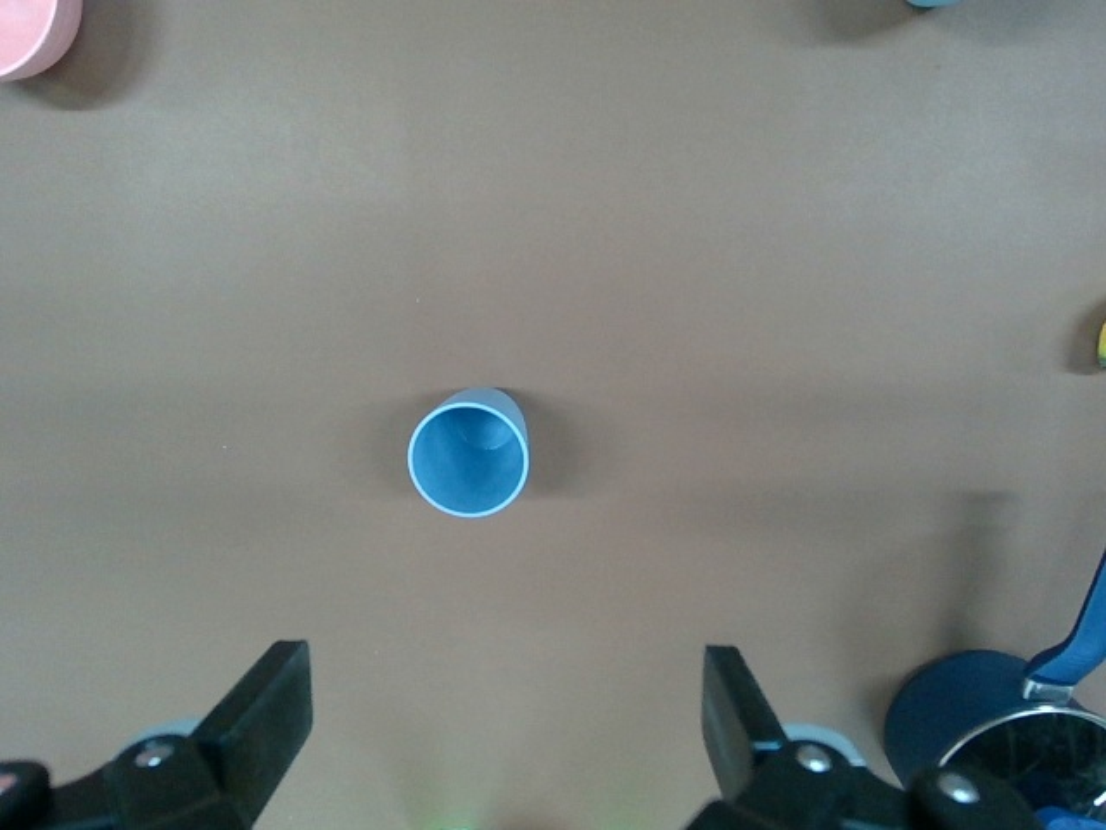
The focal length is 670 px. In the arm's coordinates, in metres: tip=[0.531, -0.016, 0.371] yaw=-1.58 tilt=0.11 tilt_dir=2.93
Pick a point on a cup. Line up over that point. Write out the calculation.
Cup: pixel (470, 448)
Going straight down, the gripper lands at: (549, 385)
Offset right in the image: about -0.063 m
Offset up in the image: about -0.049 m
Image right, in the arm's axes = (cos(yaw), sin(yaw)) = (cos(-1.58), sin(-1.58)) = (-0.009, -1.000)
Image up, in the arm's axes = (-sin(yaw), cos(yaw)) = (1.000, -0.009)
Move = offset right * image right + offset up * image up = -0.063 * (-0.009, -1.000) + (-0.049) * (1.000, -0.009) = (-0.048, 0.063) m
Goal = tip + move = (0.531, -0.016) + (-0.048, 0.063) = (0.483, 0.047) m
Length of the move = sqrt((-0.048)^2 + 0.063^2) = 0.079 m
Lined up before the move (within 0.02 m)? 0.079 >= 0.02, so no
